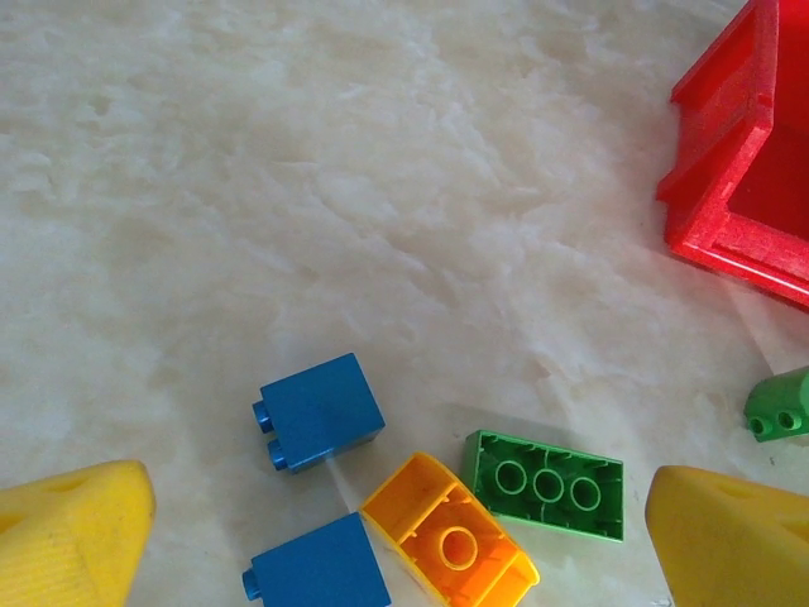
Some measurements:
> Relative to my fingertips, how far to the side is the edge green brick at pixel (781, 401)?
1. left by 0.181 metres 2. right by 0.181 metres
2. right by 0.181 metres
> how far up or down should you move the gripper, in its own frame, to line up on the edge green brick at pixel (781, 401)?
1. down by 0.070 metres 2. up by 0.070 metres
1. down by 0.070 metres
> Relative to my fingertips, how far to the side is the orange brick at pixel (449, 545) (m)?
right by 0.017 metres
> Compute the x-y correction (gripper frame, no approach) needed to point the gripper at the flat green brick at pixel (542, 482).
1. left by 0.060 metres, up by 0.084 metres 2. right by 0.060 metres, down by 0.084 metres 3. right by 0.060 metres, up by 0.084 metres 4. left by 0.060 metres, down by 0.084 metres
2. right by 0.060 metres, down by 0.084 metres
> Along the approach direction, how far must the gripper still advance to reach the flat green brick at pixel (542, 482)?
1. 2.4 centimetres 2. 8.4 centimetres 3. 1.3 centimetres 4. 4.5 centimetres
2. 8.4 centimetres
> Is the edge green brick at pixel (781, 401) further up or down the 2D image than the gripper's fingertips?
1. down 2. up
2. up
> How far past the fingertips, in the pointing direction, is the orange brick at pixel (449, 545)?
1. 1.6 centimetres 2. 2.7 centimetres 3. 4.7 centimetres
3. 4.7 centimetres
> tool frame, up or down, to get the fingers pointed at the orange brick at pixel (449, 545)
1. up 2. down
2. down
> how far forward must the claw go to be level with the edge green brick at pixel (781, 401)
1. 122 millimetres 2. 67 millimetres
1. 122 millimetres
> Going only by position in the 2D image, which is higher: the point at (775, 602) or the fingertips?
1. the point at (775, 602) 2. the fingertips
2. the fingertips
